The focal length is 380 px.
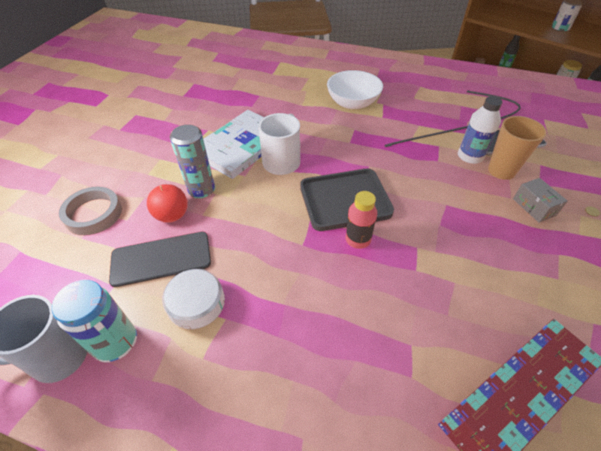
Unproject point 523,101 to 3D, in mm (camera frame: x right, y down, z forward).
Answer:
(539, -300, 924)

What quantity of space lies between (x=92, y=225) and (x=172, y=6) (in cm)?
234.9

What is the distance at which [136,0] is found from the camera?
7.960 feet

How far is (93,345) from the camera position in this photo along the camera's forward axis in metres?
0.477

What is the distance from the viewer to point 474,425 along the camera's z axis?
41.1 centimetres

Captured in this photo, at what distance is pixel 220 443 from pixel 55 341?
235mm

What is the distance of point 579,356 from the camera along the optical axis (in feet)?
1.502

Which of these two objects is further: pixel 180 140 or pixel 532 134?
pixel 532 134

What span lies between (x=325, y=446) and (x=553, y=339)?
30.7cm

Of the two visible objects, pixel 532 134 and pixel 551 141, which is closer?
pixel 532 134

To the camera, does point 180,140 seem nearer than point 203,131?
Yes

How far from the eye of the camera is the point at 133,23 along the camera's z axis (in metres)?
1.225

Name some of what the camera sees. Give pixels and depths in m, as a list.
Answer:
- book [235, 144]: 0.795 m
- jar [94, 320]: 0.452 m
- bottle [361, 220]: 0.592 m

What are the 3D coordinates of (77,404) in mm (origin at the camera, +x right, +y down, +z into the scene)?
(-285, 229, 490)

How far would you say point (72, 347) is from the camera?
1.640ft

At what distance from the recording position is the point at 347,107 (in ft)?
2.903

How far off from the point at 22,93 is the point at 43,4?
0.343 m

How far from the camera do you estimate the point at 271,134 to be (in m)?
0.773
